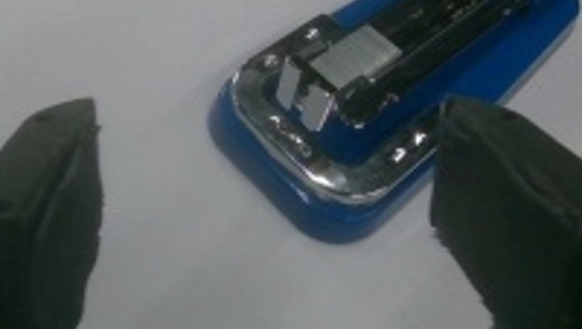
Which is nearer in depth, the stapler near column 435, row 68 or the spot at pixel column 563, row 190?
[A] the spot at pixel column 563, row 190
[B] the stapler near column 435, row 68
[A] the spot at pixel column 563, row 190
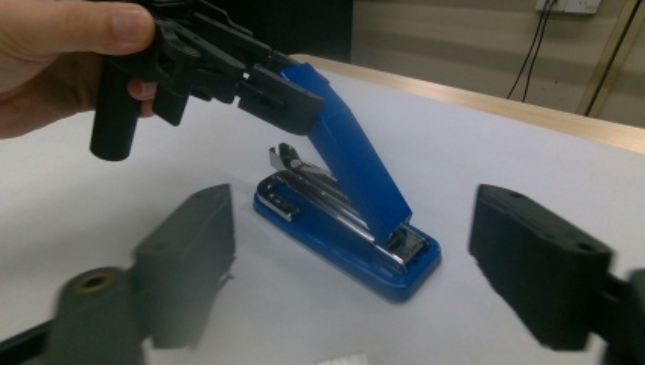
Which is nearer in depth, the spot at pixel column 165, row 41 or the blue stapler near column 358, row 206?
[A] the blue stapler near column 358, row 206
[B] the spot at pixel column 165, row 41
[B] the spot at pixel column 165, row 41
